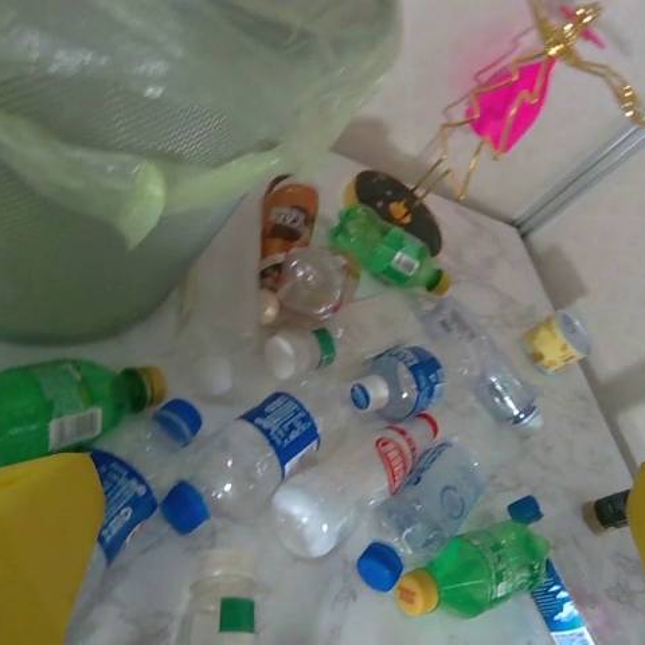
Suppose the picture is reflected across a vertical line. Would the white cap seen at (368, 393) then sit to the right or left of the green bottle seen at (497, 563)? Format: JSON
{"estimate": "right"}
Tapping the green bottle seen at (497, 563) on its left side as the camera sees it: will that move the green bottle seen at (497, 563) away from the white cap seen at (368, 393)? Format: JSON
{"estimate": "yes"}
